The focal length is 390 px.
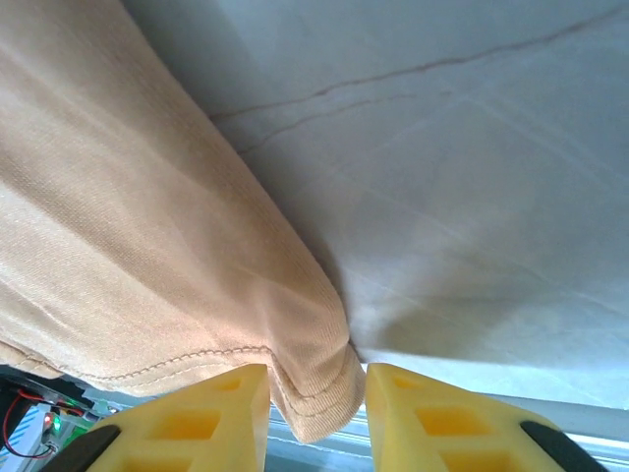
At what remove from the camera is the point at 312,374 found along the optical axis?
0.286 feet

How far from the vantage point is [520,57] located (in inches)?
1.46

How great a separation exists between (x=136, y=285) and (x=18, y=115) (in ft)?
0.14

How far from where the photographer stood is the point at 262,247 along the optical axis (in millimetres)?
67

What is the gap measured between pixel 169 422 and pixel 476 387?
7.7 cm

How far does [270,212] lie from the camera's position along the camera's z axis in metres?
0.06

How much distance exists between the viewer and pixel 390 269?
0.230 ft

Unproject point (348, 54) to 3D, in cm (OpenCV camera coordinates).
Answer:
(0.4, -2.0, 4.1)

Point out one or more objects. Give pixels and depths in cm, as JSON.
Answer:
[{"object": "tan t-shirt", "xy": [147, 247], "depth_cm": 7.6}]

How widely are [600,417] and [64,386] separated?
1.180ft

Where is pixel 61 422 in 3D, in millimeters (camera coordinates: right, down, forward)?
(-240, 179, 370)

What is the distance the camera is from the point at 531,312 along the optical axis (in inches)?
2.70

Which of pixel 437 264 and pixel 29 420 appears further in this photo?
pixel 29 420

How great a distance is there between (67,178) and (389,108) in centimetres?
5.8

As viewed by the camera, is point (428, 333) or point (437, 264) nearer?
point (437, 264)

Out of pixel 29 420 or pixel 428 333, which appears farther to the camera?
pixel 29 420

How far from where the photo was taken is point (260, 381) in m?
0.08

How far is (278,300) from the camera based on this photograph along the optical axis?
75 millimetres
